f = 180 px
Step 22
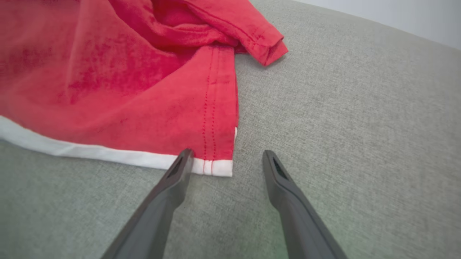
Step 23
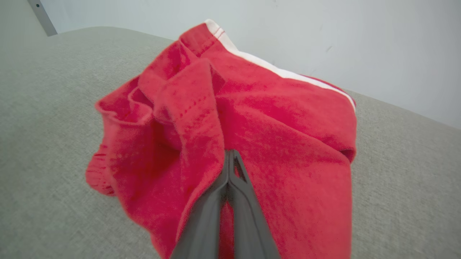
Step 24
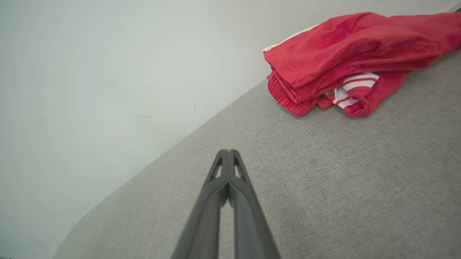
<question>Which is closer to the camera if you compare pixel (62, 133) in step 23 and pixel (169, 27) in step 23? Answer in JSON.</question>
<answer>{"estimate": "pixel (62, 133) in step 23"}</answer>
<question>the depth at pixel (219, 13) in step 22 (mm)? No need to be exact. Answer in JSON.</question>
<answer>{"estimate_mm": 130}</answer>
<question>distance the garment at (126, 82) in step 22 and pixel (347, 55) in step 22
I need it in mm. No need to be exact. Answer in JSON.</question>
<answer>{"estimate_mm": 190}</answer>
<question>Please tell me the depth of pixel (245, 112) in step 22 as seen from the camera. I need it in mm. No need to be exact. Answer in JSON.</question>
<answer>{"estimate_mm": 121}</answer>
